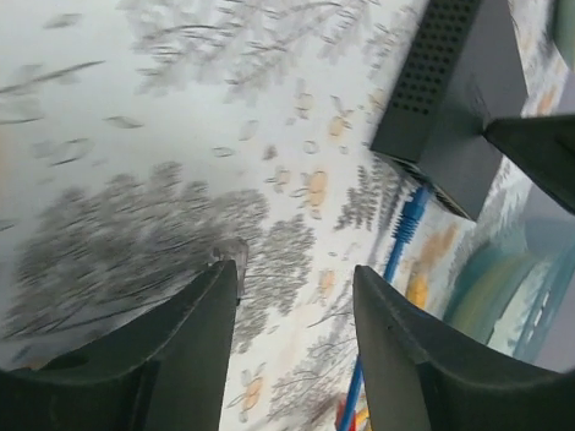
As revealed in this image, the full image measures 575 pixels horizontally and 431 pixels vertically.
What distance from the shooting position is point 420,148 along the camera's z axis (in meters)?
0.214

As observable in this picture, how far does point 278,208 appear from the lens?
0.599 ft

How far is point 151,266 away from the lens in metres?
0.141

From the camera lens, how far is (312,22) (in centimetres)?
16.2

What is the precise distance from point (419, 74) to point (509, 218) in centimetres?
44.7

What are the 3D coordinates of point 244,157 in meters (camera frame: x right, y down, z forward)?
(-0.014, -0.019, 0.158)

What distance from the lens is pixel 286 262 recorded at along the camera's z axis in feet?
0.659

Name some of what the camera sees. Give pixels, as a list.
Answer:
- blue cable [403, 239]

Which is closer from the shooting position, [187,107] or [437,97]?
[187,107]

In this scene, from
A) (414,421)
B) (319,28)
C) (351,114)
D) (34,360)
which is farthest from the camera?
(351,114)

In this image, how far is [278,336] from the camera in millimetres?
216

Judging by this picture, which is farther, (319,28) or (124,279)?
(319,28)

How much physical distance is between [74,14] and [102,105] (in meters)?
0.020

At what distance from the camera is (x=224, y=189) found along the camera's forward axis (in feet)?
0.509

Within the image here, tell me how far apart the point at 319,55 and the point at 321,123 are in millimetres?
26

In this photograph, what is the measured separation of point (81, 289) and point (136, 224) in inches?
0.85

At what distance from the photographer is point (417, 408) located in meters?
0.070

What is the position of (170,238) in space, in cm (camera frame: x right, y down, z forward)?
(-3.5, 0.7, 14.3)
